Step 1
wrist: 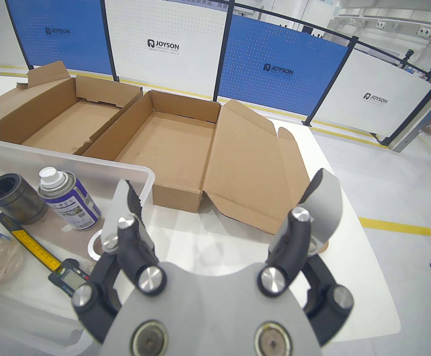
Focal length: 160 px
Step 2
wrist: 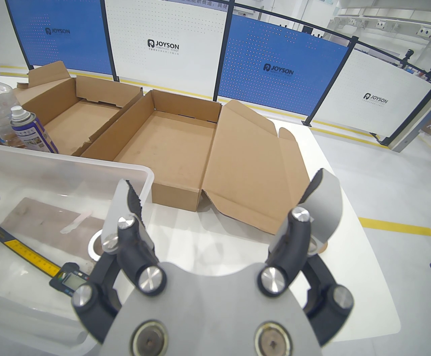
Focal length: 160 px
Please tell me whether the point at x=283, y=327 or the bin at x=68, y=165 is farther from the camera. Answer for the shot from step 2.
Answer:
The bin at x=68, y=165 is farther.
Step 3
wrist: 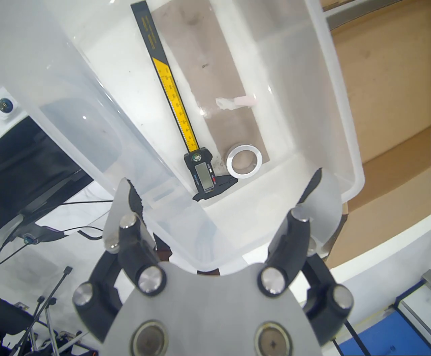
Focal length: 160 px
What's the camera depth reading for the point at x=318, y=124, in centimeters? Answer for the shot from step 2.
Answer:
The point at x=318, y=124 sits about 238.4 cm away.
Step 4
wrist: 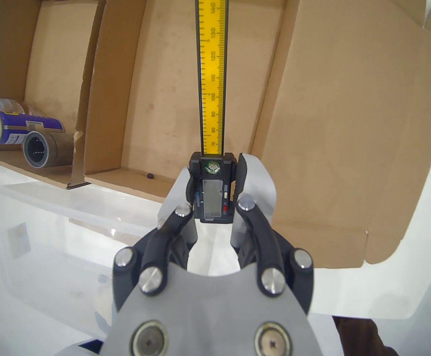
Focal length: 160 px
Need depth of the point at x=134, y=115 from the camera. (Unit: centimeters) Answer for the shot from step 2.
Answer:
Its depth is about 40.3 cm.
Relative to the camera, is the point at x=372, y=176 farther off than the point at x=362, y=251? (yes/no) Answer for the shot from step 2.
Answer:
Yes.
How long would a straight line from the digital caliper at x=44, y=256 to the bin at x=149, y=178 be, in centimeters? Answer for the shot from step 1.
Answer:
About 18.4 cm, straight-line.
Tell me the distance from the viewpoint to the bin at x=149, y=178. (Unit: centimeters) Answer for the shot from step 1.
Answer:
Maybe 21.8 cm.
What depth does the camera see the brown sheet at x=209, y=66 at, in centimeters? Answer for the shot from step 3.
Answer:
The camera is 17.8 cm from the brown sheet at x=209, y=66.
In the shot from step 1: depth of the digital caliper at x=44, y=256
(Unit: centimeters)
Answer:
Roughly 20.3 cm.
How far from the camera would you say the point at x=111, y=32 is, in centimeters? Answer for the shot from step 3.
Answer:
15.6 cm or so.
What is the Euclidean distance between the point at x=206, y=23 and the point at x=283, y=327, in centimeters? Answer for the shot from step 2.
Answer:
Straight line: 245.9 cm.
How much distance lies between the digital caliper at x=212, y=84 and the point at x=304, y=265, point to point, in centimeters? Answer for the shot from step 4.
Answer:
Estimated: 10.5 cm.
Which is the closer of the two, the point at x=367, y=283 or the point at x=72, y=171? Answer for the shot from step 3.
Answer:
Going with the point at x=72, y=171.
